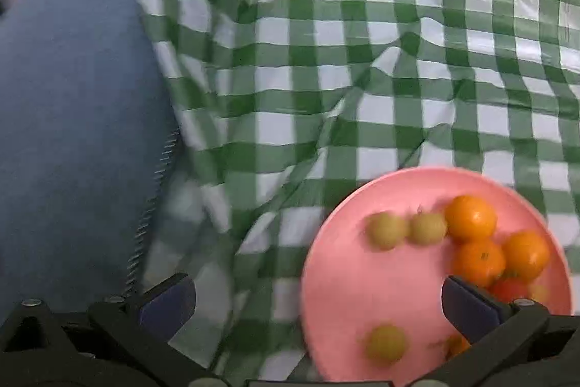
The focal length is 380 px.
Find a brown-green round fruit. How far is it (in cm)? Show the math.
Position in the image: (428, 227)
Edges: (409, 228), (447, 228)
Size in the image = 447 - 409 = 38 px
Real size ≈ 2.8 cm
Distance = focal length · real size / size in the image = 380 · 2.8 / 38 = 28.0 cm
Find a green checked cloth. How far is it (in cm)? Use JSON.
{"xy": [528, 16], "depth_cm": 37.5}
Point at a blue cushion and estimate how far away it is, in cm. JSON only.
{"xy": [49, 140], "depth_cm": 17.3}
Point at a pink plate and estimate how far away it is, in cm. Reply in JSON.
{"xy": [357, 287], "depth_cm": 25.6}
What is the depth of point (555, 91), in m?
0.352
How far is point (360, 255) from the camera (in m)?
0.266
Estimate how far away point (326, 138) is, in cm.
32.4
